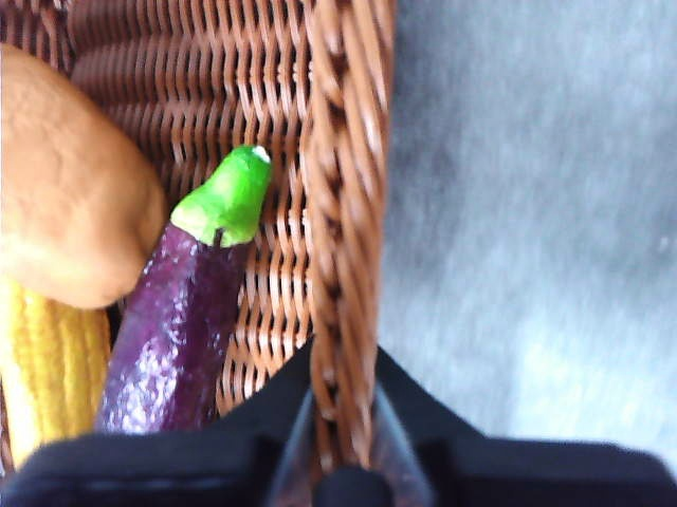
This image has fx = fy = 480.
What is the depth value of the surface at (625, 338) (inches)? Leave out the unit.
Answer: 5.4
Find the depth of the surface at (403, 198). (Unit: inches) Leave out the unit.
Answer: 6.1
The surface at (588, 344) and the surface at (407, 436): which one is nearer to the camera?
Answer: surface at (407, 436)
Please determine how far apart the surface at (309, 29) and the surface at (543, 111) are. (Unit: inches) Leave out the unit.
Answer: 2.9
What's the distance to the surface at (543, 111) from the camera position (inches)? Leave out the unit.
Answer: 5.3
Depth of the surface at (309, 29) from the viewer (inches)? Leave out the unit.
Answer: 5.8
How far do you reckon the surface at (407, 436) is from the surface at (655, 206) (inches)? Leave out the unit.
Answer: 3.9
